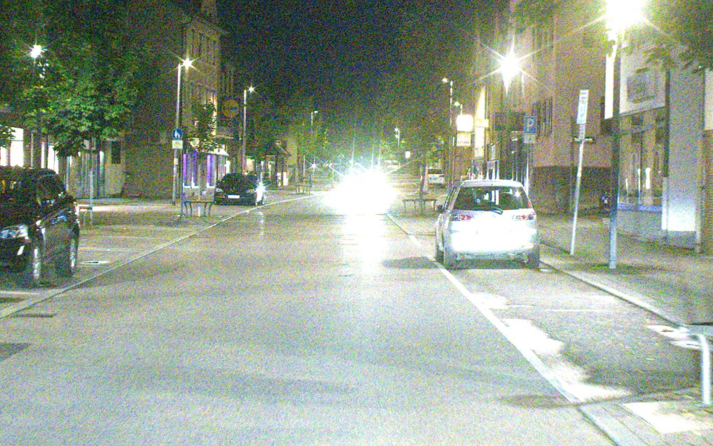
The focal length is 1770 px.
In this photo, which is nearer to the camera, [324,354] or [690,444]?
[690,444]

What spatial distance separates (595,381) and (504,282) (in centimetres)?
1184

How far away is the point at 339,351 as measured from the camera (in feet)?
54.2

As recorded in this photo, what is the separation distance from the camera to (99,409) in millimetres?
12429

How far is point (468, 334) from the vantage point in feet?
60.0

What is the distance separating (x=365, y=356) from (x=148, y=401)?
3.66m

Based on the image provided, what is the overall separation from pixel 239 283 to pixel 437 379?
12.0 meters

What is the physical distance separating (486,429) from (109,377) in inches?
157

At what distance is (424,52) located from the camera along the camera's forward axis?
64.0 m

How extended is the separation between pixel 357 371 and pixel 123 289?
1046cm

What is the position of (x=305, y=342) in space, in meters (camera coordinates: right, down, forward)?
(-0.50, 1.17, 17.52)

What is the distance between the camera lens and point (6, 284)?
990 inches

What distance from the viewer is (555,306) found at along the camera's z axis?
22011mm

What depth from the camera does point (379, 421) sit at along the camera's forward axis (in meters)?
12.0

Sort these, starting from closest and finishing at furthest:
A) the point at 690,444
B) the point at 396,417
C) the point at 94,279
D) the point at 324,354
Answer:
the point at 690,444 → the point at 396,417 → the point at 324,354 → the point at 94,279

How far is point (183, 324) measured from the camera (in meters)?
19.5

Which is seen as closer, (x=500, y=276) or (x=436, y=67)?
(x=500, y=276)

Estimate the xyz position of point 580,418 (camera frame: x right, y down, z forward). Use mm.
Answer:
(1546, 1337, 12213)

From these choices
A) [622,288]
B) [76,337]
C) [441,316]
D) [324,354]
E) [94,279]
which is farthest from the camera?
[94,279]

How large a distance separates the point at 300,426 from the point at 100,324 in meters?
8.42

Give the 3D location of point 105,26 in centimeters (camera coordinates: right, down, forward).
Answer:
(-663, -515, 4675)

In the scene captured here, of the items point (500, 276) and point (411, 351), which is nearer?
point (411, 351)

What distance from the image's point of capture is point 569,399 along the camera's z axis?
1326 centimetres
